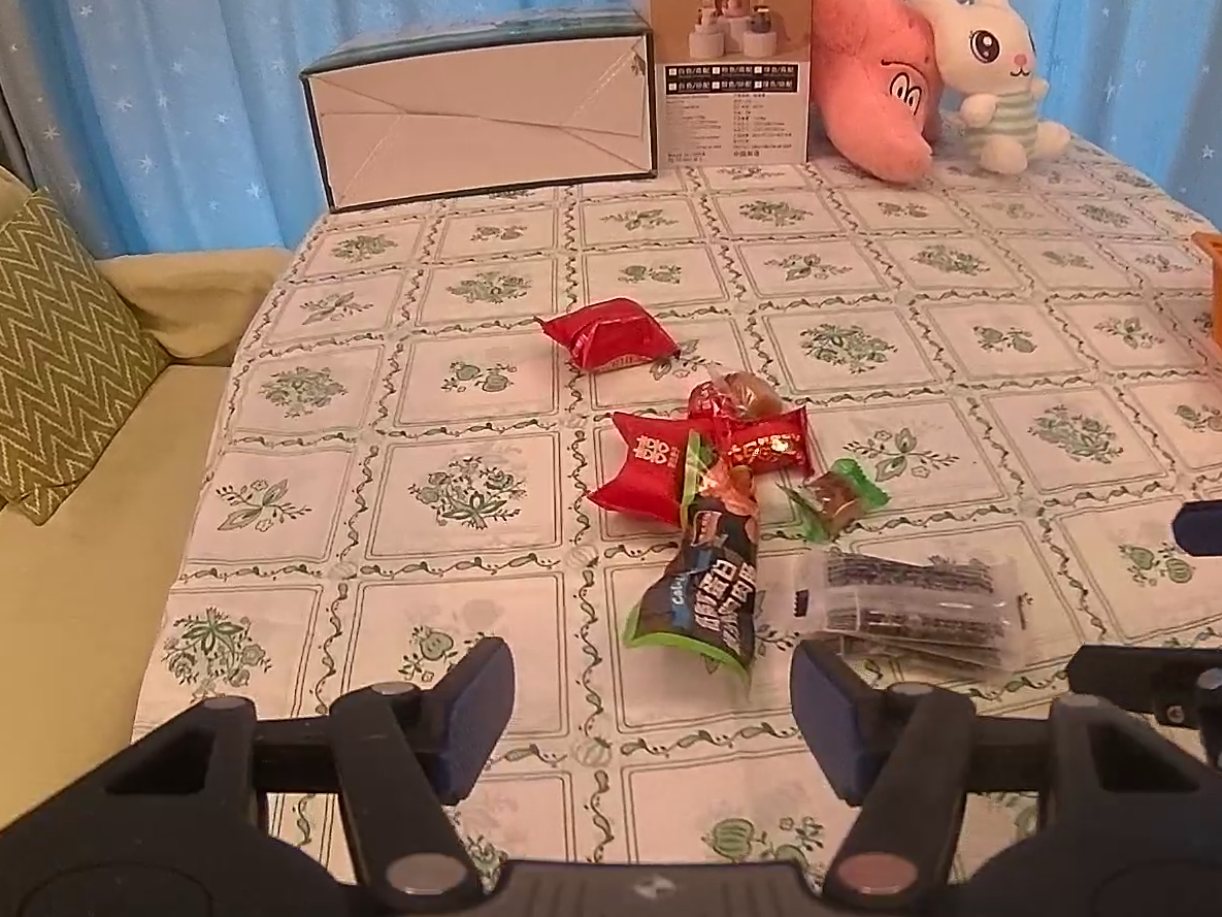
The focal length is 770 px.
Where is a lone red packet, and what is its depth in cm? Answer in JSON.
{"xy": [608, 333], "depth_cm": 39.3}
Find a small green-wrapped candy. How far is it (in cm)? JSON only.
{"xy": [840, 496], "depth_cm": 31.7}
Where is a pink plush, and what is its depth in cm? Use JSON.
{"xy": [880, 78], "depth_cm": 58.5}
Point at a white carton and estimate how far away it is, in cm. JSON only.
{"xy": [483, 115], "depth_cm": 55.2}
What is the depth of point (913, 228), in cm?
52.8
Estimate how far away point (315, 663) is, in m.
0.273
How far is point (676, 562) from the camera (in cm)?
28.1
